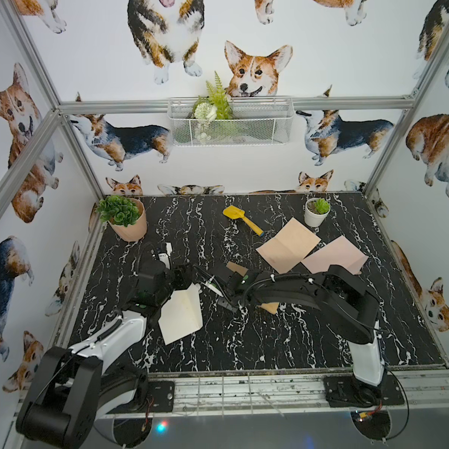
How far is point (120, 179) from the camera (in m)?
1.205
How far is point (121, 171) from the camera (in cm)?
117.0
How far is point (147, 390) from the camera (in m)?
0.697
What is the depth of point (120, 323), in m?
0.567
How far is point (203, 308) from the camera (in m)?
0.914
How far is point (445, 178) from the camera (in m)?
0.862
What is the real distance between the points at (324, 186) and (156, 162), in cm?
74.8
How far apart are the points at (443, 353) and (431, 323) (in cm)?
9.3
